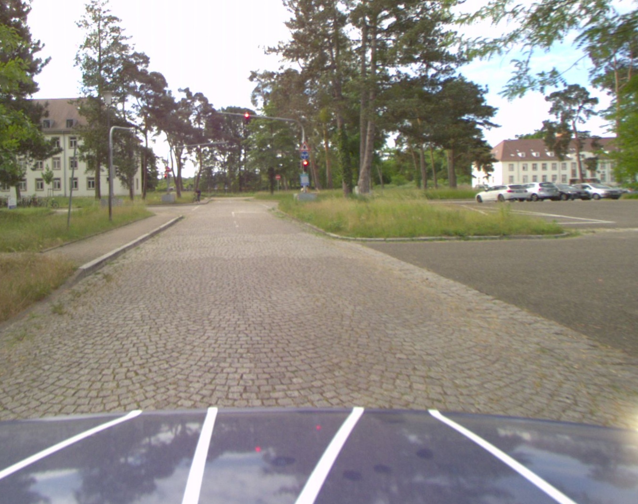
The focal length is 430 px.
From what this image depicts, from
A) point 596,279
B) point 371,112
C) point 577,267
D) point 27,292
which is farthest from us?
point 371,112

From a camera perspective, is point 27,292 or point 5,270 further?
point 5,270

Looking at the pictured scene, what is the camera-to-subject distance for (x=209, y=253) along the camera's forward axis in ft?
35.8

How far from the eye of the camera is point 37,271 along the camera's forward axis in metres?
6.67

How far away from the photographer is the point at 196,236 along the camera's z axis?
14820 millimetres

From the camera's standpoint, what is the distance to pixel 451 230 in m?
14.6

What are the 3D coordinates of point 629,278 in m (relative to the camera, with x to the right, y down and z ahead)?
(4.94, 0.35, 8.80)

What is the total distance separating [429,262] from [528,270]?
1765 mm

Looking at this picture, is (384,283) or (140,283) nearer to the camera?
(140,283)

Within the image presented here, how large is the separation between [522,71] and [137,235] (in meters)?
12.5

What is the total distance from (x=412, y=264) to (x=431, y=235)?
12.7ft

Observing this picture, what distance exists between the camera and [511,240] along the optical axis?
14.2 m

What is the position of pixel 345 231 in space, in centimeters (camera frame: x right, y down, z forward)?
(72, -72, 1523)

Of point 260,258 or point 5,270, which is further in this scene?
point 260,258

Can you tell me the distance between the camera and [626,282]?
8589 millimetres

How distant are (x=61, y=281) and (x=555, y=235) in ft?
44.4

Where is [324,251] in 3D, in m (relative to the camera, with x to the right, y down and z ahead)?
(0.01, -0.04, 11.80)

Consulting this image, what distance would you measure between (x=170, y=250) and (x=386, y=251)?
579 centimetres

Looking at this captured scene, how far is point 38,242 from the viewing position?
988 cm

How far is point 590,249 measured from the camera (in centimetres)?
1266

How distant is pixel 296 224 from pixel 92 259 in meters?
12.7

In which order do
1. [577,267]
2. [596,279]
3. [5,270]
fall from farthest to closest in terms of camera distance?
[577,267] > [596,279] > [5,270]

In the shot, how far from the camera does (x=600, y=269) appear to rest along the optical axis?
9.67 metres
